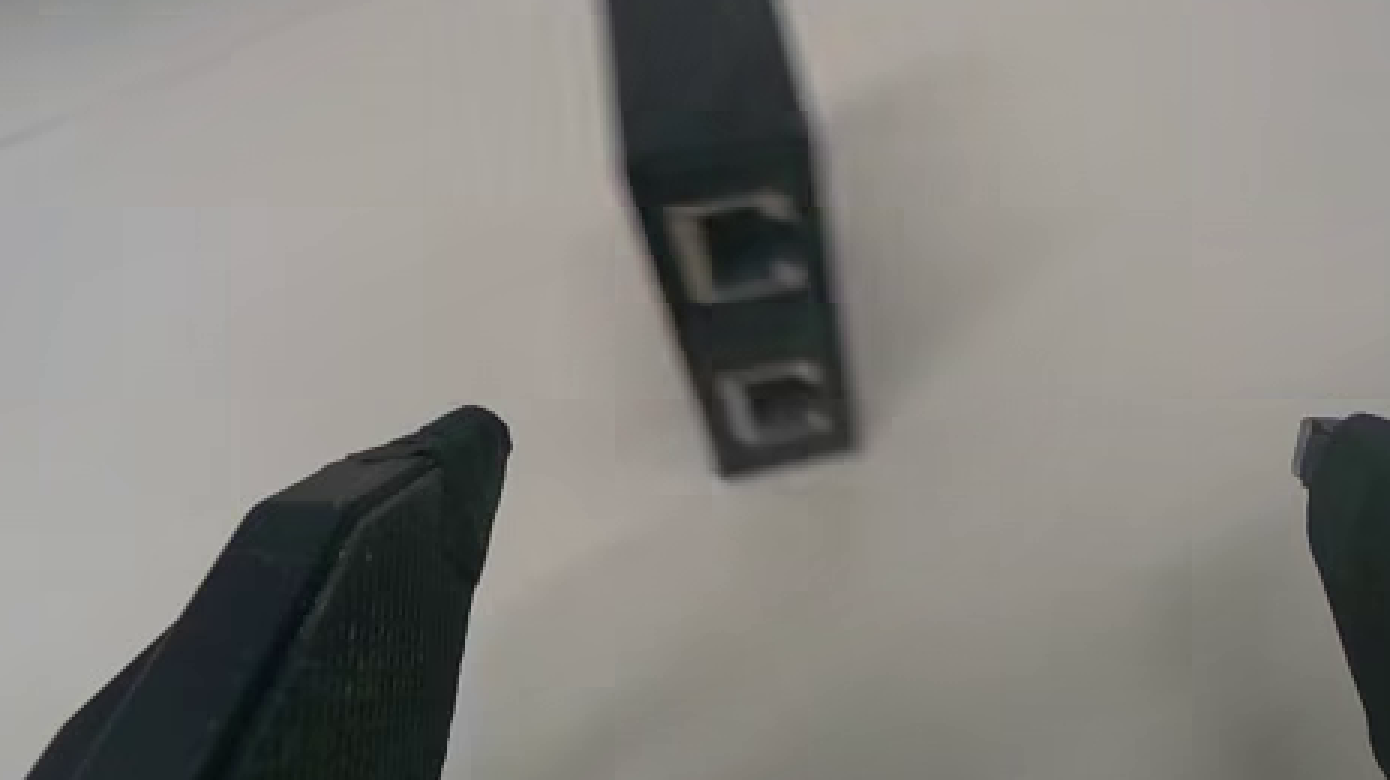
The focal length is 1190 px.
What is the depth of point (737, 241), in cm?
11.9
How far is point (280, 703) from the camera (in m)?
0.062
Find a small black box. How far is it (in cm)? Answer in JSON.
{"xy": [719, 142], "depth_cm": 11.0}
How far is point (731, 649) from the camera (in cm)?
12.7
